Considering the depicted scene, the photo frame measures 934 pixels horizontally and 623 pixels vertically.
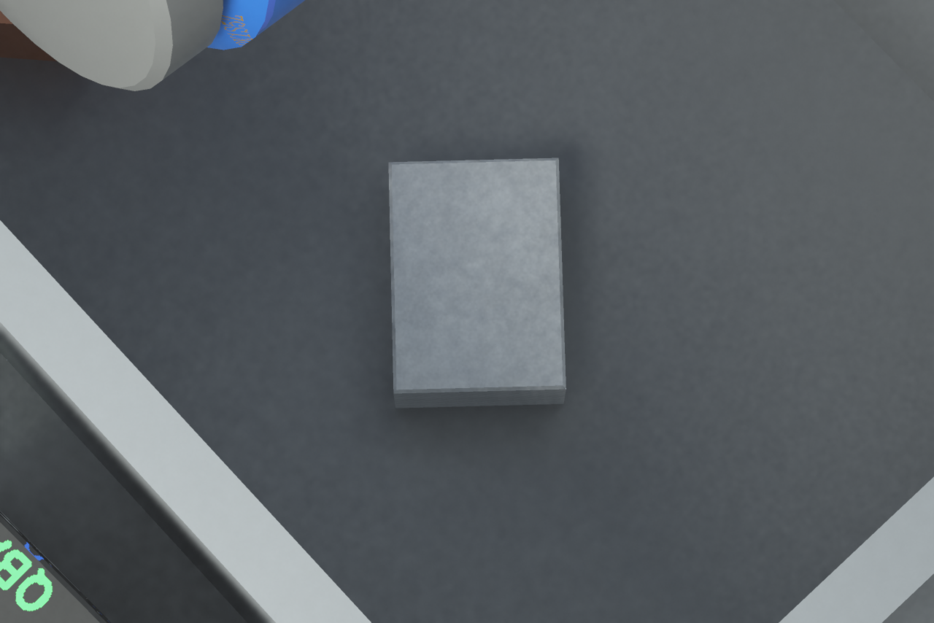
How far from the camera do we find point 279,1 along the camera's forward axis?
0.56m

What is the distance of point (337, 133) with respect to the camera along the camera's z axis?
2.432 feet

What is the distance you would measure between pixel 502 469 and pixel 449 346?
0.03 m

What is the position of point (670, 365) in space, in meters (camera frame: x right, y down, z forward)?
(0.044, 0.012, 0.731)

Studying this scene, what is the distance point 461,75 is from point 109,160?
8.0 centimetres

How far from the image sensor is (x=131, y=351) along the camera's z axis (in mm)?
732

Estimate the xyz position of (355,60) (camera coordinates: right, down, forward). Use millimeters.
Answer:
(-25, -56, 744)

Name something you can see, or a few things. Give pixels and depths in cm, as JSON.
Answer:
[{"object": "block", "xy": [476, 283], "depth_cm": 71.4}]

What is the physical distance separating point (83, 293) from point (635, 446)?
0.12 metres

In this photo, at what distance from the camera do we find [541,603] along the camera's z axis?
721mm

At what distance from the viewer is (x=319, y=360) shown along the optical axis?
731 millimetres

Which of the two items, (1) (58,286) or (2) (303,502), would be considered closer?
(1) (58,286)

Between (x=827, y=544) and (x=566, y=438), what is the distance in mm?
61

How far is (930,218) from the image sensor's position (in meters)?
0.74

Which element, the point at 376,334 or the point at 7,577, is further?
the point at 376,334

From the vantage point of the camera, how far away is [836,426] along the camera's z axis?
0.73m

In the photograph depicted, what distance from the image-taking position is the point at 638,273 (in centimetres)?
73.5
